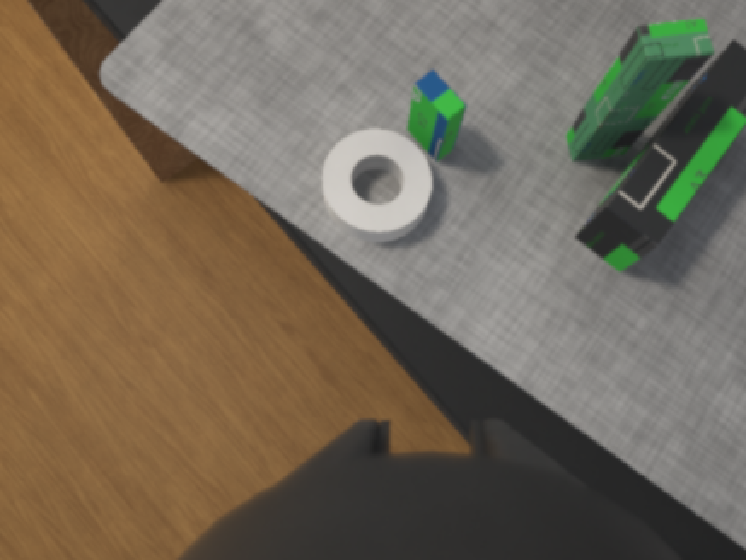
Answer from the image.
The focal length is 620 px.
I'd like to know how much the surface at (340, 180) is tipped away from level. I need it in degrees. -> approx. 0 deg
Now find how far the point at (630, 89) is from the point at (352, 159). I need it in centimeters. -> approx. 16.1 cm
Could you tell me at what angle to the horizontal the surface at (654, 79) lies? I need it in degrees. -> approx. 90 deg
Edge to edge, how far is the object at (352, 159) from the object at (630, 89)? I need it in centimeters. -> approx. 9.8 cm
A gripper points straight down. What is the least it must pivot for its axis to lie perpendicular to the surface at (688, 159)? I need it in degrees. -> approx. 0 deg
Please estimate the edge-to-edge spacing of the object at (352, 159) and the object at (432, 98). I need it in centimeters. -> approx. 1.0 cm
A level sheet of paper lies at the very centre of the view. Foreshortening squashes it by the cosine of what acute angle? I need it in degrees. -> approx. 16 deg
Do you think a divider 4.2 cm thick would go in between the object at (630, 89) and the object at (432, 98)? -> yes
